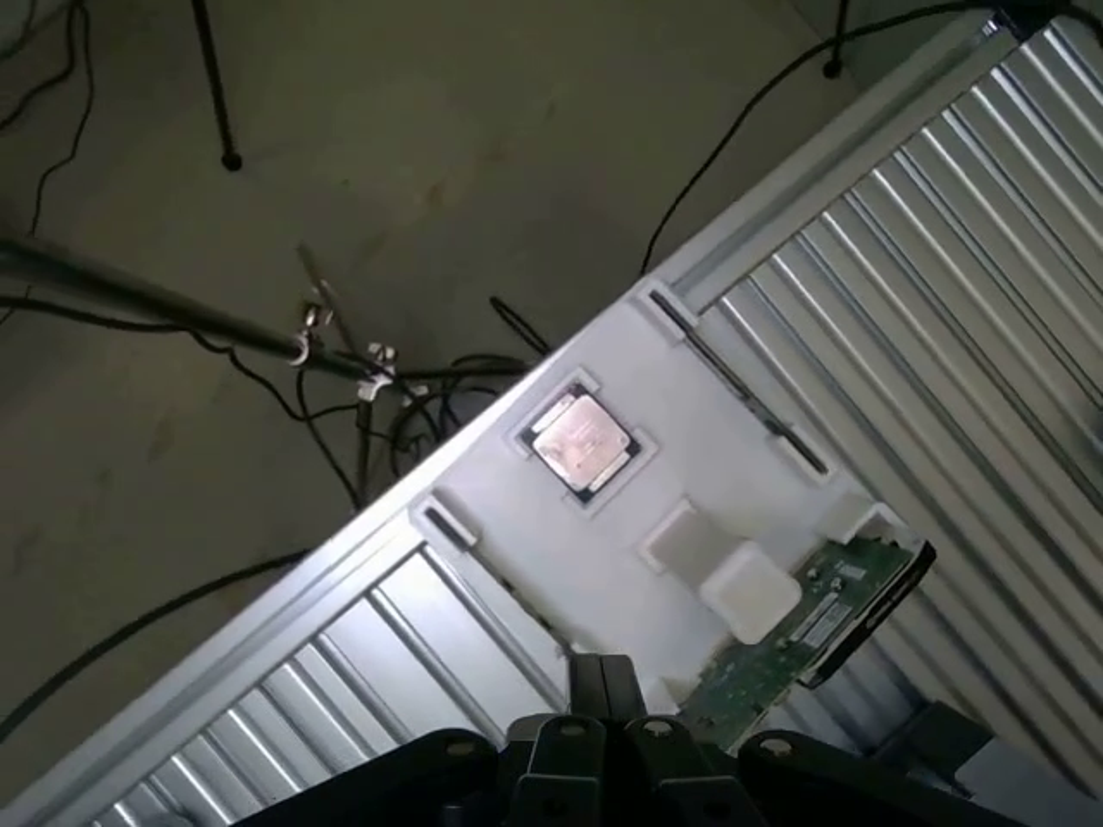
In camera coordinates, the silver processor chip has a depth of 14.5 inches.
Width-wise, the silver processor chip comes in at 2.1 inches.
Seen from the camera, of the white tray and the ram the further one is the white tray.
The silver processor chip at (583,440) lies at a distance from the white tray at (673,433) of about 2.1 inches.
